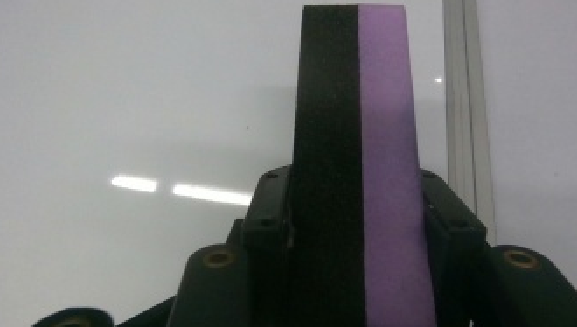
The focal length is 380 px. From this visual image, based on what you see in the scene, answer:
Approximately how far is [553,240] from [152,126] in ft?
0.607

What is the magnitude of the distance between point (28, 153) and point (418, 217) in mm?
187

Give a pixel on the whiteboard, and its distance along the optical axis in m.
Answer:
(114, 81), 0.206 m

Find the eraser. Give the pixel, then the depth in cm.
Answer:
[359, 133], 9.3 cm

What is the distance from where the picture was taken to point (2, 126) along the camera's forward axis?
0.198 meters

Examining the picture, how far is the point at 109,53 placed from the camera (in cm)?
21.7

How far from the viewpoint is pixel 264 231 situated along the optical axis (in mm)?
72

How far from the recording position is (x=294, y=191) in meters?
0.088

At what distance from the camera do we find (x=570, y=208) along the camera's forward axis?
0.153 metres

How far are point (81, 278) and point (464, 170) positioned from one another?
0.165m

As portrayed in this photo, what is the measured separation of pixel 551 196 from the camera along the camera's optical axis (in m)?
0.157

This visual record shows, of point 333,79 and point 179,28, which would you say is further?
point 179,28

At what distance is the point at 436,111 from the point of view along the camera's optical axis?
0.579 ft

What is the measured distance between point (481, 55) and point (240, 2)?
0.454ft

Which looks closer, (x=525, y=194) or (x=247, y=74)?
(x=525, y=194)

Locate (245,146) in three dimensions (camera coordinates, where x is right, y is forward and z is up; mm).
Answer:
(-19, 178, 8)

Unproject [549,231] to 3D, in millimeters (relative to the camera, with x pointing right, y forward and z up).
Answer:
(108, 150, -28)

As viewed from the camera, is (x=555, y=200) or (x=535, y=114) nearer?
(x=555, y=200)

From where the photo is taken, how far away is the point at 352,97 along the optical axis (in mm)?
97
